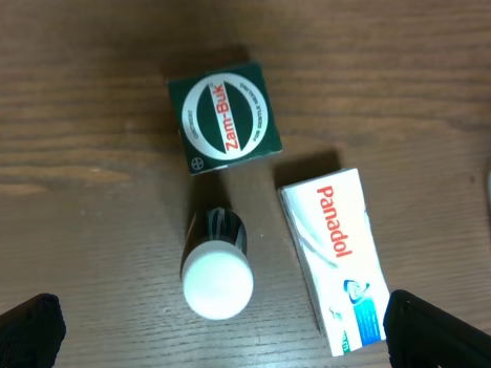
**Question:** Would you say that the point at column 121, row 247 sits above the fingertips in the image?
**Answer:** Yes.

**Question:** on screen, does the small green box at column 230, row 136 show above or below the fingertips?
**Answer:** Above.

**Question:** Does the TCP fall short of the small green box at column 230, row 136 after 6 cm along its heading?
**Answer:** Yes.

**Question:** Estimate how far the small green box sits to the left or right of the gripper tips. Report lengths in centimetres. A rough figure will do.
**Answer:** Right: 1 cm.

